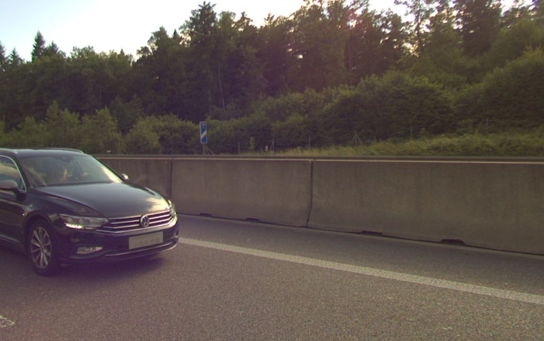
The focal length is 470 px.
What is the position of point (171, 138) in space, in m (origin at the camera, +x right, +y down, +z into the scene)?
(-10.97, -3.44, 50.84)

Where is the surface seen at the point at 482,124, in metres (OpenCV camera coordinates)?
(12.99, -2.88, 32.04)

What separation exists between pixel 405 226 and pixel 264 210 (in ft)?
8.51

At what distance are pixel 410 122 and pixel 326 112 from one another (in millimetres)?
8252

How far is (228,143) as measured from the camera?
45.1 metres

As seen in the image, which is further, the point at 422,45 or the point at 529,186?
the point at 422,45

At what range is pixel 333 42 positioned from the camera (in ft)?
254

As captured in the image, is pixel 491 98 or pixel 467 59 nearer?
pixel 491 98

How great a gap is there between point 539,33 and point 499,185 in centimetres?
4940

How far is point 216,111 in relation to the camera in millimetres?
77012

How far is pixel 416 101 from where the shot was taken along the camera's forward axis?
117 feet

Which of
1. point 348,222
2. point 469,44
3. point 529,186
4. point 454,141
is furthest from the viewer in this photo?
point 469,44

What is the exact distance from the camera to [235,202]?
31.5 ft

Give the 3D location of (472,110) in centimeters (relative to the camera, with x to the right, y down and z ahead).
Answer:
(1356, -405, 3503)

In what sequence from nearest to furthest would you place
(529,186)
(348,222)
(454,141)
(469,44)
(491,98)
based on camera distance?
(529,186) → (348,222) → (454,141) → (491,98) → (469,44)

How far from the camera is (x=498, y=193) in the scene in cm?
718

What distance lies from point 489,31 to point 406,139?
94.0 feet

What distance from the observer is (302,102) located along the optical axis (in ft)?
153

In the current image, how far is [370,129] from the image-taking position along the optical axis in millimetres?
39358

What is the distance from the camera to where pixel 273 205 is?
910 cm

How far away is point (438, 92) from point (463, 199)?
99.8ft

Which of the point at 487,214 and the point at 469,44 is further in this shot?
the point at 469,44

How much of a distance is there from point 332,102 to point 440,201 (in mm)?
37373
